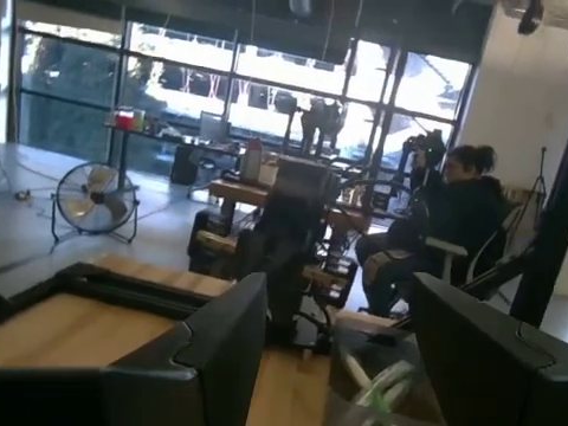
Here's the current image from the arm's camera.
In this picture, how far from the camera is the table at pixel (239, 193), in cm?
184.5 cm.
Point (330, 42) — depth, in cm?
420.2 cm.
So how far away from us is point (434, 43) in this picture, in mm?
4106 mm.
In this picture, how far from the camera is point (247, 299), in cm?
8.5 cm.
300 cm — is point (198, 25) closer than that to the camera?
Nope.
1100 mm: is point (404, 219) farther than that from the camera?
Yep.
